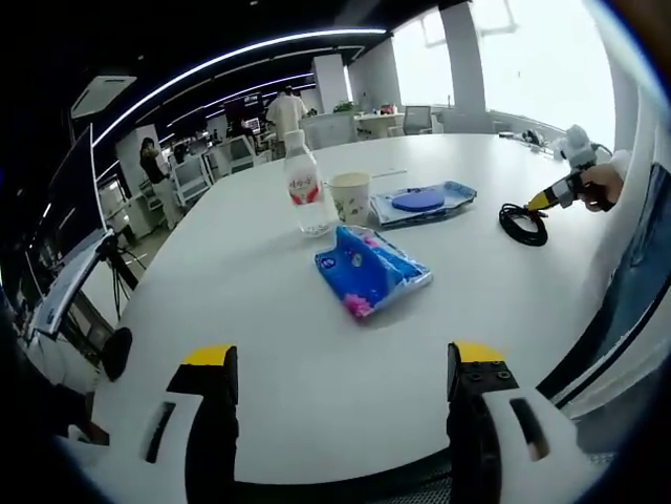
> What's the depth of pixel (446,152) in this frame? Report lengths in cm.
73
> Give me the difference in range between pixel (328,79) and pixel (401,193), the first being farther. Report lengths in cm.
411
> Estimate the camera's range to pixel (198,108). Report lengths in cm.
239
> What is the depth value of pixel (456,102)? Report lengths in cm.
232
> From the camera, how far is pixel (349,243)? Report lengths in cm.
29
